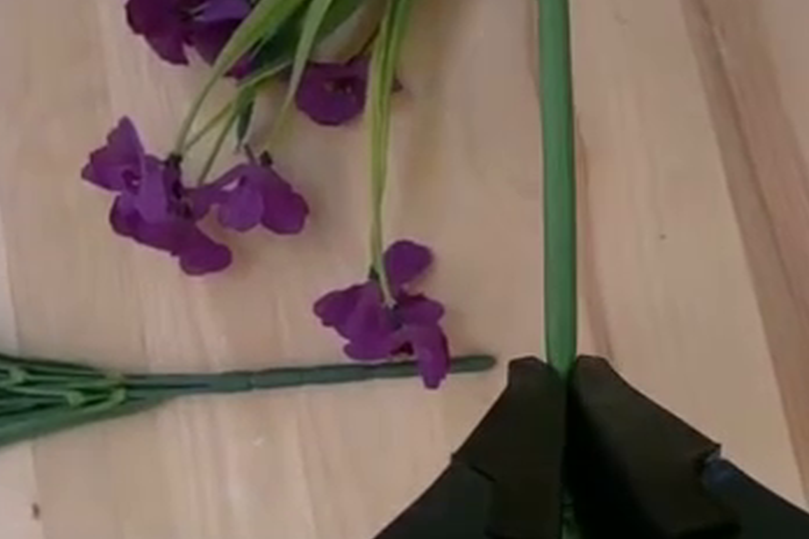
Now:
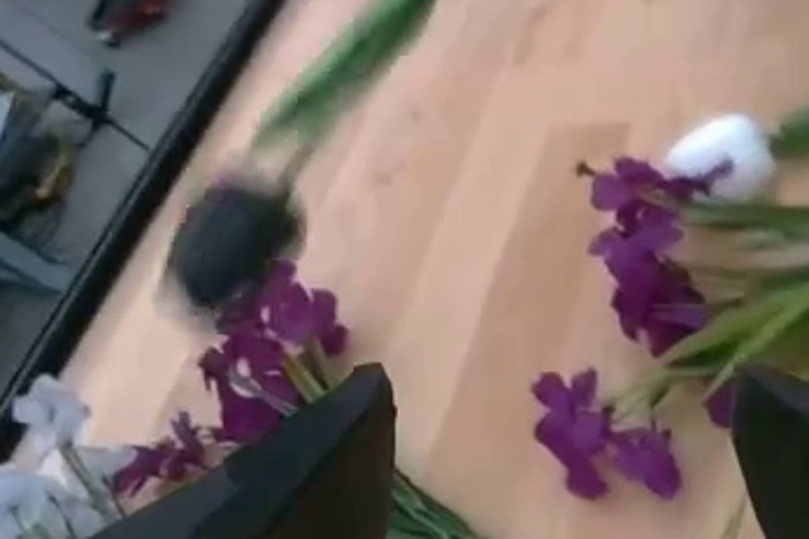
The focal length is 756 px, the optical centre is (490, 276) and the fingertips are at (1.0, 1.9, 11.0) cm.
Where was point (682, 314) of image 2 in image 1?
[226, 7]
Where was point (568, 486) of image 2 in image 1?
[186, 269]
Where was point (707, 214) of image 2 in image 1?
out of view
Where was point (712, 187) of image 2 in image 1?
out of view
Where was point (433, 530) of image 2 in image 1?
[55, 396]
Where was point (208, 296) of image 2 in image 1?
out of view
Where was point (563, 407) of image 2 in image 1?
[124, 182]
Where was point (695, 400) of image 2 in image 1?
[283, 104]
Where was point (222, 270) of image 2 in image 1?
out of view
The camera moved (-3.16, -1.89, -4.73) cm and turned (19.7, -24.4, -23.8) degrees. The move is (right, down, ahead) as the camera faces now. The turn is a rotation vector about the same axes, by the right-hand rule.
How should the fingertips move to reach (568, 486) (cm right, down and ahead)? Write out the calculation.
In image 1: (186, 269)
Lens distortion: small
Without the rotation = (186, 269) rotated by (-19.7, 24.4, 23.8) degrees = (486, 471)
Shift in x = 486 - 568 = -82 px
Pixels from centre = 486 - 490 = -4 px
Depth = (focal length · move right - pixels from centre · move ahead) / shift = (756 · (-3.16) - (-4) · (-4.73)) / (-82) = (-2388.96 - 18.92) / (-82) = -2407.88 / (-82) = 29.4 cm
Right of the camera = (x - centre x) · depth / focal length = (568 - 490) · 29.4 / 756 = 3.0 cm
Down from the camera = (y - centre y) · depth / focal length = (486 - 276) · 29.4 / 756 = 8.2 cm
From the fingertips = (right, down, depth) - fingertips = (3.0, 8.2, 29.4) - (1.0, 1.9, 11.0) = (2.0, 6.3, 18.4) cm
Is that point where the fingertips would close? no
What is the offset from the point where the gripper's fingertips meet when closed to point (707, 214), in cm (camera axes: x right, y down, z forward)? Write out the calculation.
In image 1: out of view, so can't triangulate
Estimated depth ≈ 29.4 cm
Right of the camera = (x - centre x) · depth / focal length = (707 - 490) · 29.4 / 756 = 8.4 cm
Down from the camera = (y - centre y) · depth / focal length = (214 - 276) · 29.4 / 756 = -2.4 cm
From the fingertips = (right, down, depth) - fingertips = (8.4, -2.4, 29.4) - (1.0, 1.9, 11.0) = (7.4, -4.3, 18.4) cm
Is that point where the fingertips would close? no
